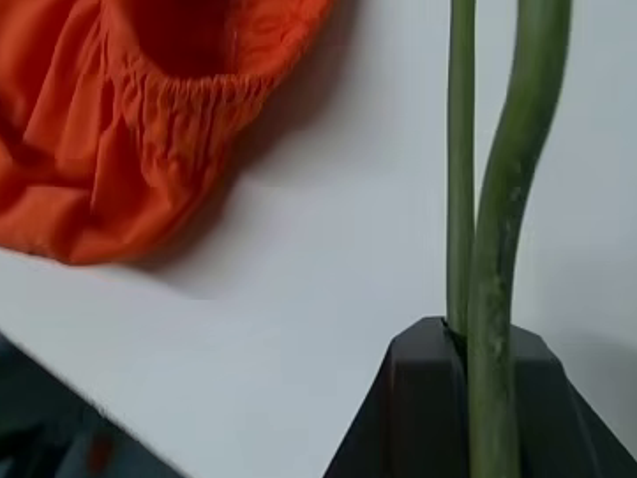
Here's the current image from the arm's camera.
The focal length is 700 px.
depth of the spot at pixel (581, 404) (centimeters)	6.8
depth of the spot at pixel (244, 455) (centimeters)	15.5
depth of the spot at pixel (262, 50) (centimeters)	16.3
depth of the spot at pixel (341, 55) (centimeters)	15.8
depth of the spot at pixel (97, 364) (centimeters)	17.7
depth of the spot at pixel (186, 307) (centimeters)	16.9
